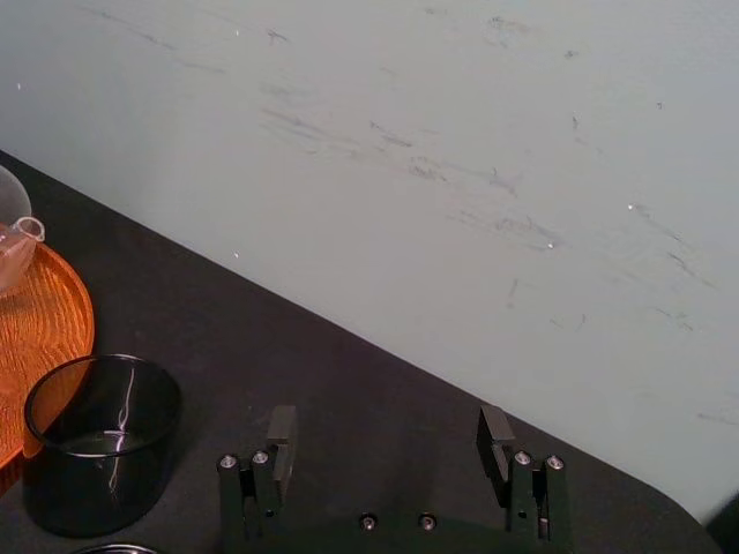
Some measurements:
What's the camera depth reading for the surface at 708,317? Answer: 35.0 cm
how much behind the surface at 81,337 is the surface at 319,102 Answer: 7.9 cm
How far does the surface at 379,196 lie from the point of view of this shot? Answer: 39.7 cm
Could you estimate how much farther the surface at 217,163 is from the camera than the surface at 674,104? Answer: 12.3 cm
Along the viewing direction, how far away is the surface at 27,255? Answer: 27.8 cm
